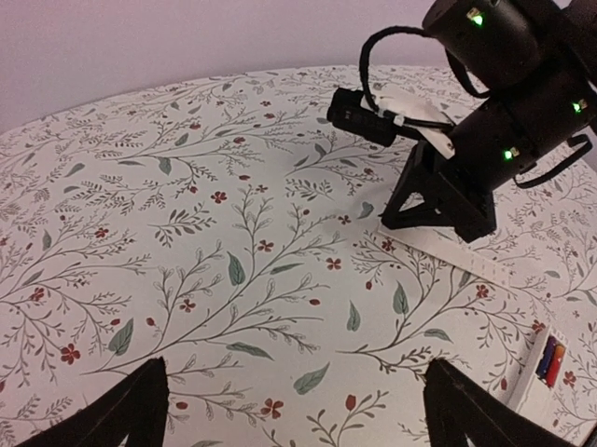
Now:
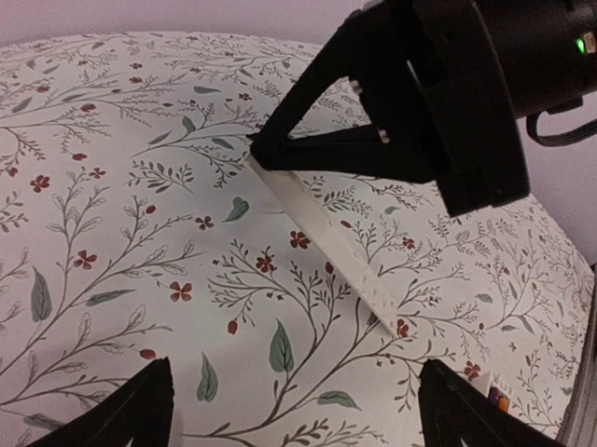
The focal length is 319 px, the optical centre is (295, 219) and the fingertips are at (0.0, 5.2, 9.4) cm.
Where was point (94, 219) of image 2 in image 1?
[267, 219]
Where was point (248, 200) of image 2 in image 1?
[372, 203]
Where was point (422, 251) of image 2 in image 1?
[500, 237]
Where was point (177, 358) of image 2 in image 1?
[334, 304]
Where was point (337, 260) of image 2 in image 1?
[436, 244]
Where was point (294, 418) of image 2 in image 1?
[408, 344]
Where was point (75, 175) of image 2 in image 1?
[245, 190]
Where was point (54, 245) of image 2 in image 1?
[240, 237]
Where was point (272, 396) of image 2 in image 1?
[395, 329]
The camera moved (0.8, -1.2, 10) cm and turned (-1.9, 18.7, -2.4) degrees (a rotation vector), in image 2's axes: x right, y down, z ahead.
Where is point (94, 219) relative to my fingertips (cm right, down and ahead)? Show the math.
In image 1: (267, 219)
Lens distortion: too large to triangulate
Depth ≈ 17.9 cm
Right of the camera ≈ -13.1 cm
Down from the camera ≈ 0.0 cm
From the fingertips = (right, down, depth) − fingertips = (-13.1, 0.0, 17.9) − (0.0, 5.2, 9.4) = (-13.1, -5.2, 8.5) cm
Between the fingers? no
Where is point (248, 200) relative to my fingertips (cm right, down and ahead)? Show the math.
In image 1: (372, 203)
Lens distortion: too large to triangulate
Depth ≈ 23.7 cm
Right of the camera = (x − centre x) × depth ÷ focal length = (248 − 295) × 23.7 ÷ 319 = -3.5 cm
Down from the camera = (y − centre y) × depth ÷ focal length = (200 − 219) × 23.7 ÷ 319 = -1.4 cm
From the fingertips = (right, down, depth) − fingertips = (-3.5, -1.4, 23.7) − (0.0, 5.2, 9.4) = (-3.5, -6.6, 14.3) cm
Between the fingers? no
